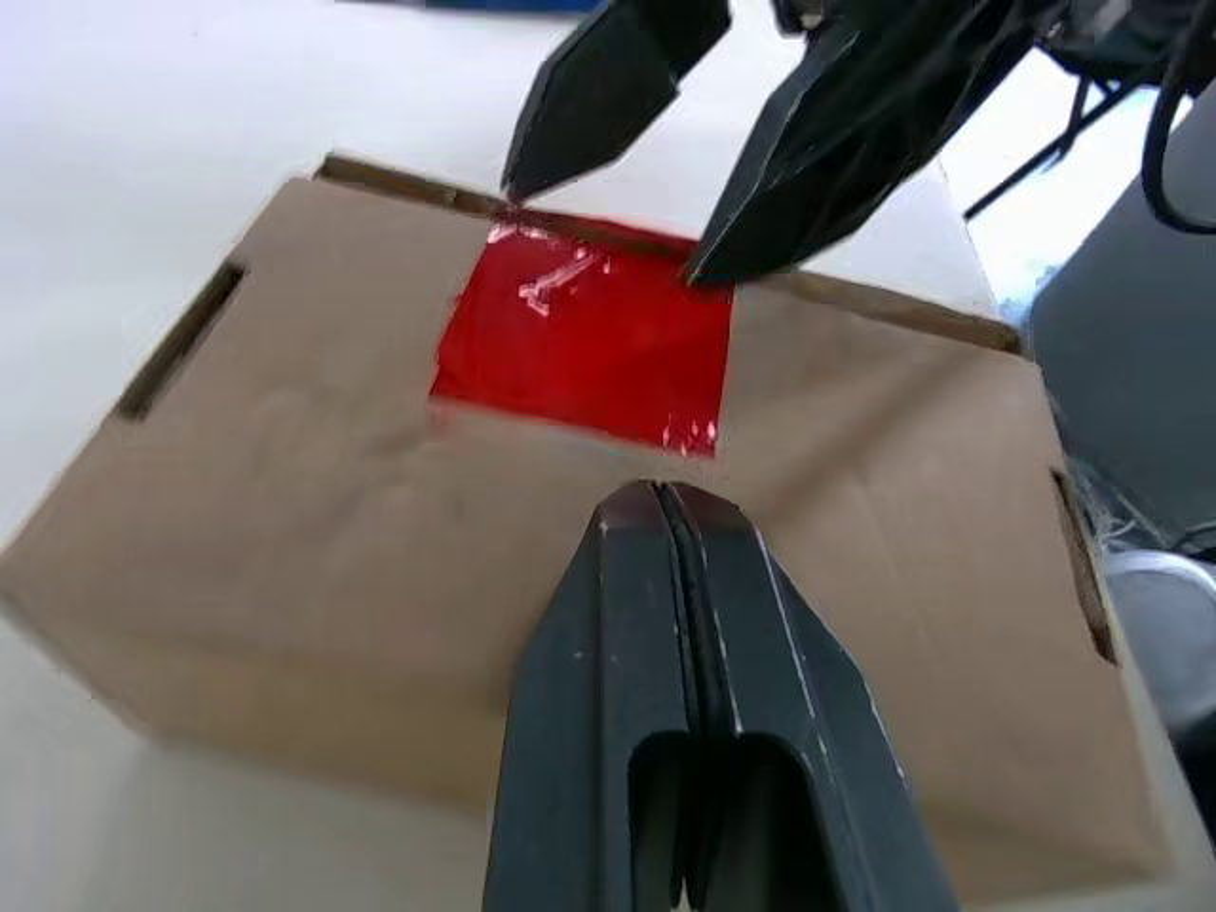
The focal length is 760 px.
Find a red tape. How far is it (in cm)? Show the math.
Pixel: (580, 333)
Opposite edges: (456, 305), (725, 367)
Span in the image = sqrt((725 - 456)**2 + (367 - 305)**2) = 276 px
Real span ~ 4.5 cm
Depth = focal length * real span / span in the image = 760 * 4.5 / 276 = 12.4 cm
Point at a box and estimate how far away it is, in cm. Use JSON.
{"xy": [293, 561], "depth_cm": 9.1}
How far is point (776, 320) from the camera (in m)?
0.13
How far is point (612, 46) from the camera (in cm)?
16.1
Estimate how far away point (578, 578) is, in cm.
7.8
